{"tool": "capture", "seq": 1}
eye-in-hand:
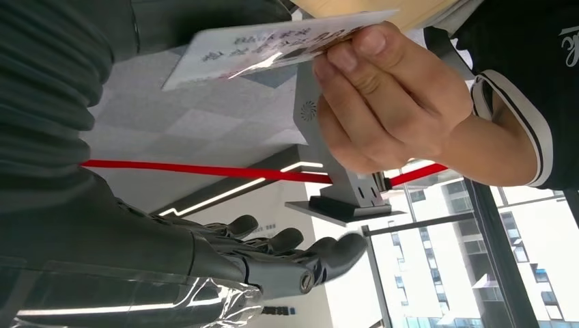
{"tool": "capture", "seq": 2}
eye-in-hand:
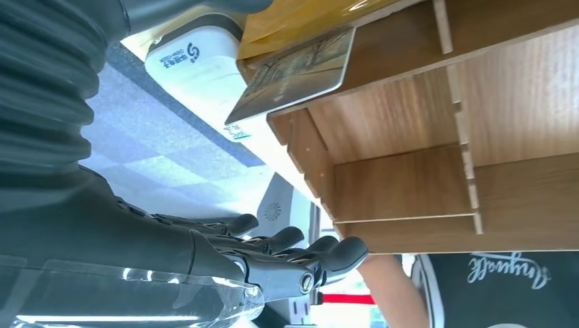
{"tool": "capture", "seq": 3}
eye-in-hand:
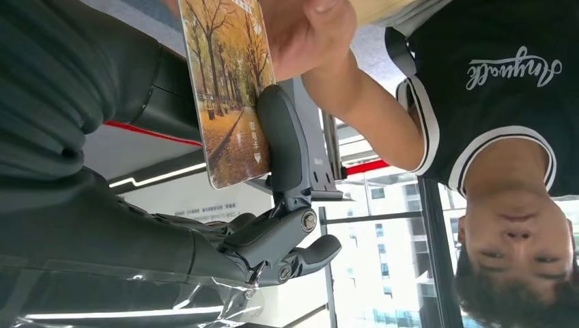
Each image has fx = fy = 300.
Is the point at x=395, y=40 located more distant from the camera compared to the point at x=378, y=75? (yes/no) No.
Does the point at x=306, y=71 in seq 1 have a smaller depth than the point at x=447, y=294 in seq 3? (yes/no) Yes.
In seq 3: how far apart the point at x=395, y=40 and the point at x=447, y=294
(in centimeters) 384 cm.
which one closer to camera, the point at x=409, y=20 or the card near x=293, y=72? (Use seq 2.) The card near x=293, y=72.
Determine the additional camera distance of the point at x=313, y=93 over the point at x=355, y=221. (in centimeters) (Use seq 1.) 33 cm.
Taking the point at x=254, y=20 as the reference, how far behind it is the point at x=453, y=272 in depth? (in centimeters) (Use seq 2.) 53 cm.
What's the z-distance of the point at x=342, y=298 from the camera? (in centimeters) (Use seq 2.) 169 cm.
